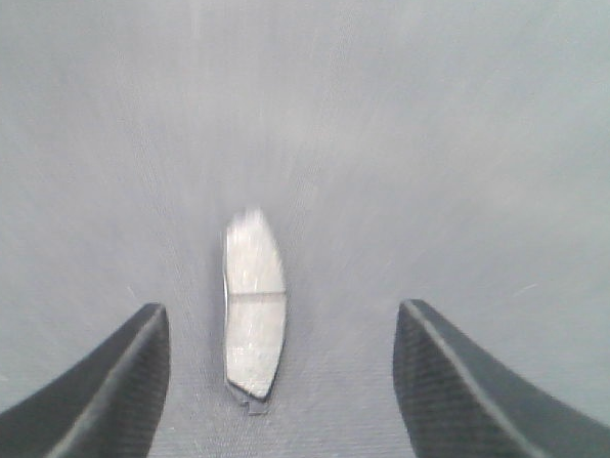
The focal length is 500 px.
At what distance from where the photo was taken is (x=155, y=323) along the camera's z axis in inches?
4.02

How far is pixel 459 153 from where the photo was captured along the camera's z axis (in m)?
0.400

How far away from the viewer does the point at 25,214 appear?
33.4 centimetres

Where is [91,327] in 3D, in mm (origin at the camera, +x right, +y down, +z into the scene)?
(-131, 60, 309)

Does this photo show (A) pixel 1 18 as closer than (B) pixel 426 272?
No

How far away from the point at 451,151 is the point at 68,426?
373 mm

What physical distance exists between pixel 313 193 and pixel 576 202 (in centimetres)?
20.0

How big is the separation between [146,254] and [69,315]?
5.9 cm

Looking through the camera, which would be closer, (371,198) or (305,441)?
(305,441)

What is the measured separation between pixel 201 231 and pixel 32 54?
207 mm

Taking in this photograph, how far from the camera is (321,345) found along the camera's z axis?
1.058 ft

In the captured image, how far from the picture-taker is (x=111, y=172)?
355 millimetres

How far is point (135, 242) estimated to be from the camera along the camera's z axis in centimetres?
33.6

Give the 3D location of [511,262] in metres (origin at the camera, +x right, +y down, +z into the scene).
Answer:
(0.144, 0.023, 0.365)

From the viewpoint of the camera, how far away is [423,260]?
1.170 ft

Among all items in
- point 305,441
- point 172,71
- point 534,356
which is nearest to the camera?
point 305,441

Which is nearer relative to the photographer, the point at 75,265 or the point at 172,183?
the point at 75,265

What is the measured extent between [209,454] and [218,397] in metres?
0.030

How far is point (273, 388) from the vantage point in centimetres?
30.8

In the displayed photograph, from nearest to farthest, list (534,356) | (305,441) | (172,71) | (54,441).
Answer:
(54,441) < (305,441) < (534,356) < (172,71)

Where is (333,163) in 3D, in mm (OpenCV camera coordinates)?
(21, -50, 382)

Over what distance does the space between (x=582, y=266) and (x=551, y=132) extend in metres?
0.117

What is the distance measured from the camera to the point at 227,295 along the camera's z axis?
31.8 cm
